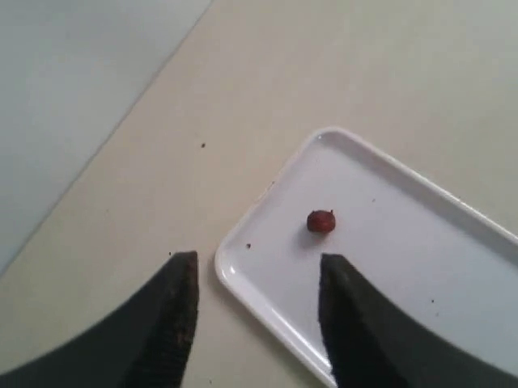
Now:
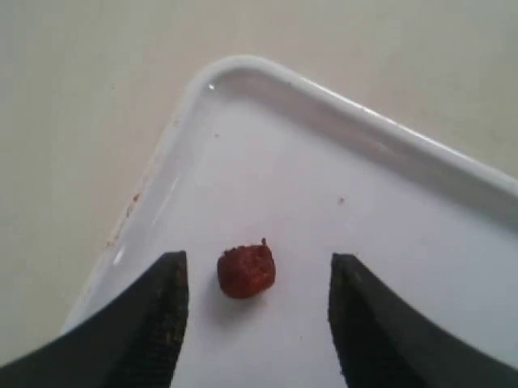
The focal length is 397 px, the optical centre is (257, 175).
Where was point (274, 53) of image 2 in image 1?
[352, 128]
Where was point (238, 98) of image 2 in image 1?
[331, 145]
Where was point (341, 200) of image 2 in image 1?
[374, 199]
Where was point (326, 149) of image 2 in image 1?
[370, 176]
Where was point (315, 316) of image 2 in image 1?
[350, 254]
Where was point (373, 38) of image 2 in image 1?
[402, 129]
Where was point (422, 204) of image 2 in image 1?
[413, 209]
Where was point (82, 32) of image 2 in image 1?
[262, 105]
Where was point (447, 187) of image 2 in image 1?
[427, 203]
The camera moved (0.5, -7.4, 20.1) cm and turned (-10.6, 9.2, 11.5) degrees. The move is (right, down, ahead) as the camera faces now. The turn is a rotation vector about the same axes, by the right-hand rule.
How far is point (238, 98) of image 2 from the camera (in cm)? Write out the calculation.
In image 1: (331, 145)
Lens distortion: small
Corrected for the turn = (331, 145) rotated by (10.6, -9.2, -11.5) degrees = (253, 62)
Shift in y = 62 − 98 = -36 px
Pixels from centre = 62 − 175 = -113 px
Depth = (focal length × move down − pixels from centre × move ahead) ÷ shift = (397 × (-7.4) − (-113) × 20.1) ÷ (-36) = (-2937.8 − (-2271.3)) ÷ (-36) = -666.5 ÷ (-36) = 18.5 cm
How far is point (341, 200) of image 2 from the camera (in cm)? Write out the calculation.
In image 1: (374, 199)
Lens distortion: small
Corrected for the turn = (374, 199) rotated by (10.6, -9.2, -11.5) degrees = (303, 109)
Shift in y = 109 − 200 = -91 px
Pixels from centre = 109 − 175 = -66 px
Depth = (focal length × move down − pixels from centre × move ahead) ÷ shift = (397 × (-7.4) − (-66) × 20.1) ÷ (-91) = (-2937.8 − (-1326.6)) ÷ (-91) = -1611.2 ÷ (-91) = 17.7 cm
